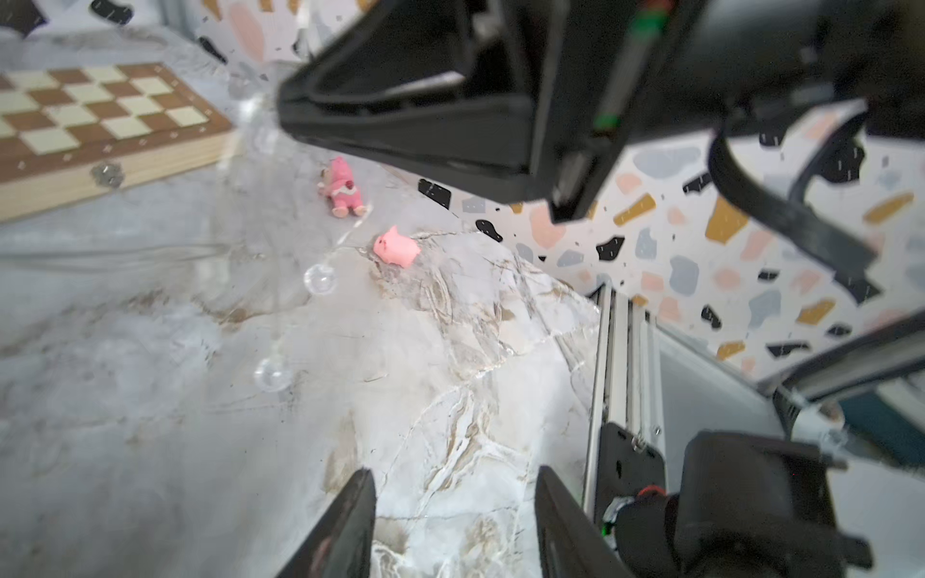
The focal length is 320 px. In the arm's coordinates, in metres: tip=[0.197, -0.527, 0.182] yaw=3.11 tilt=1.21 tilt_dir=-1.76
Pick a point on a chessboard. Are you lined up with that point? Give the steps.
Chessboard: pixel (82, 119)
Going straight down, the gripper lands at: (363, 548)
Offset right in the image ≈ -0.284 m
Offset up in the image ≈ 0.260 m
Image right, in the arm's axes = (cos(yaw), sin(yaw)) = (cos(3.11), sin(3.11)) = (-1.000, 0.032)
Image up, in the arm's axes = (-sin(yaw), cos(yaw)) = (-0.032, -1.000)
Move = offset right × image right + offset up × image up = -0.284 × (-1.000, 0.032) + 0.260 × (-0.032, -1.000) = (0.276, -0.269) m
Target = tip + move = (0.197, -0.527) + (0.276, -0.269) = (0.473, -0.796) m
Length of the move = √(0.276² + (-0.269)²) = 0.385 m
Lined up (within 0.02 m)? 0.385 ≥ 0.02, so no
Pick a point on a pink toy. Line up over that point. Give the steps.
Pink toy: pixel (396, 247)
Going straight down, the gripper lands at: (363, 548)
Offset right in the image ≈ -0.014 m (measured parallel to the ground, though from here the point appears right of the landing spot)
Offset up in the image ≈ 0.238 m
Image right, in the arm's axes = (cos(yaw), sin(yaw)) = (cos(3.11), sin(3.11)) = (-1.000, 0.032)
Image up, in the arm's axes = (-sin(yaw), cos(yaw)) = (-0.032, -1.000)
Move = offset right × image right + offset up × image up = -0.014 × (-1.000, 0.032) + 0.238 × (-0.032, -1.000) = (0.006, -0.238) m
Target = tip + move = (0.197, -0.527) + (0.006, -0.238) = (0.203, -0.765) m
Length of the move = √(0.006² + (-0.238)²) = 0.238 m
Already lined up (within 0.02 m)? 0.238 ≥ 0.02, so no
